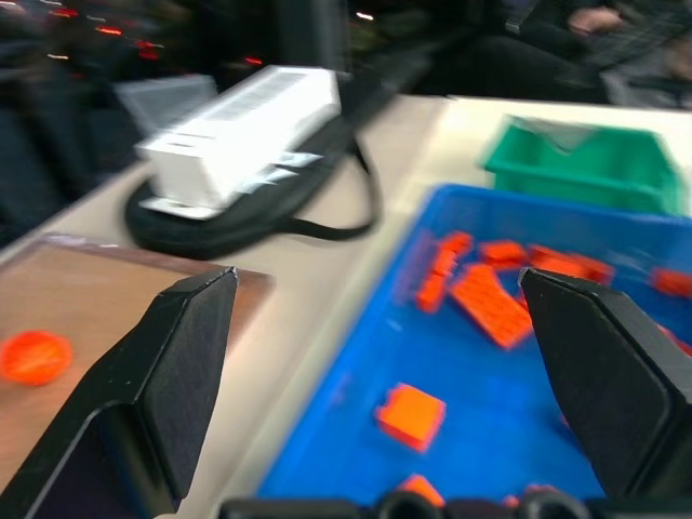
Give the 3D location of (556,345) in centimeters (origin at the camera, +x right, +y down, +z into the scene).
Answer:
(4.2, 1.7, 8.4)

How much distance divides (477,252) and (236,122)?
0.897ft

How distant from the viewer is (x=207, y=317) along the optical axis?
81 millimetres

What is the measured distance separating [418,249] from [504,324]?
81mm

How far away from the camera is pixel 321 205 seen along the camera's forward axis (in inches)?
18.42

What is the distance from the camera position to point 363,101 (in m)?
0.625

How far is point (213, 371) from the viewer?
0.277ft

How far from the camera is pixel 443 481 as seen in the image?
23.0cm

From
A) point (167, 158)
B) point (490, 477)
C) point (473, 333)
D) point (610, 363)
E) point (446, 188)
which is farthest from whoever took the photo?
point (167, 158)

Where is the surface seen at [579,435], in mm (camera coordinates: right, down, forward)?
(42, 31, 76)

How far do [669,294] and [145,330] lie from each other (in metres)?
0.377

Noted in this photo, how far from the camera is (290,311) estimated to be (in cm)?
34.6

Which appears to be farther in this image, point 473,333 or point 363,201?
point 363,201

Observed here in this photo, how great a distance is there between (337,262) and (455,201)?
11.7cm

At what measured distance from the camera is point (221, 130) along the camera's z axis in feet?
1.409

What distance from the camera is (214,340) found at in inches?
3.34

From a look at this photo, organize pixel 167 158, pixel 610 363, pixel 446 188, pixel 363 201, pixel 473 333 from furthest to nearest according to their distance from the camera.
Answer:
1. pixel 363 201
2. pixel 167 158
3. pixel 446 188
4. pixel 473 333
5. pixel 610 363

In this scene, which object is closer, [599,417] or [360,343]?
[599,417]

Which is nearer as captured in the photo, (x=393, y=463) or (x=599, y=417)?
(x=599, y=417)

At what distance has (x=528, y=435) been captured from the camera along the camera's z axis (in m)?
0.246

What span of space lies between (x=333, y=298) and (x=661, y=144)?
13.20 inches

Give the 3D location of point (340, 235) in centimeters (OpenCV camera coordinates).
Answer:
(-0.5, -2.5, 41.0)

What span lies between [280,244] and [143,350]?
0.357m
